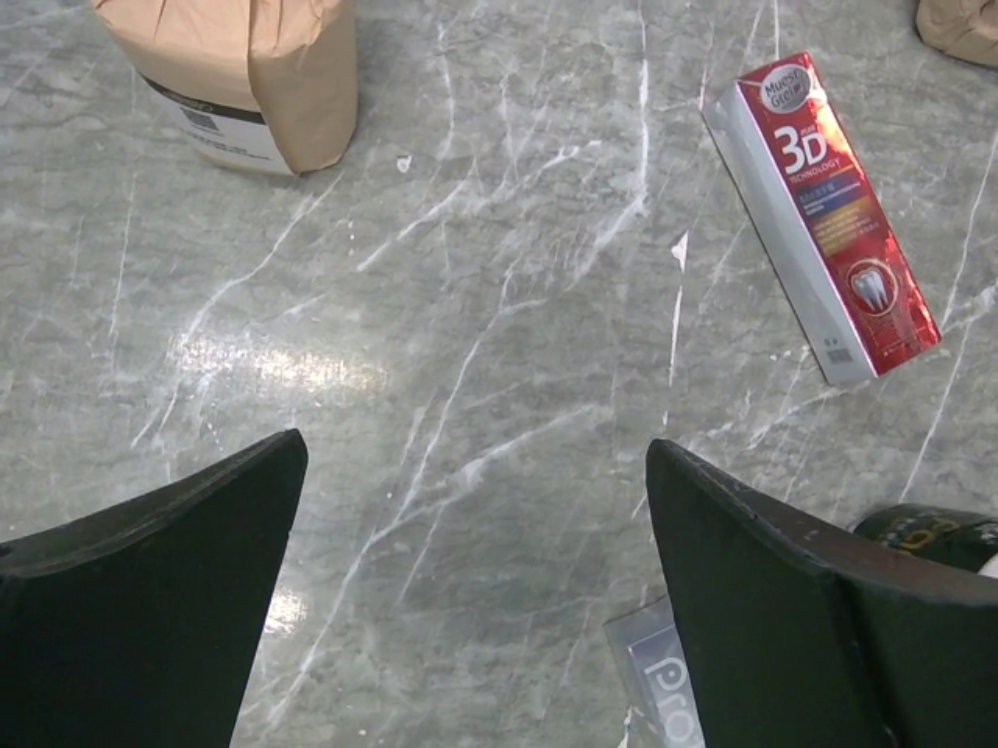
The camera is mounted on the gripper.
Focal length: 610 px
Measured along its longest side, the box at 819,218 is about 19.2 centimetres.
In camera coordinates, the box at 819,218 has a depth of 35.9 centimetres.
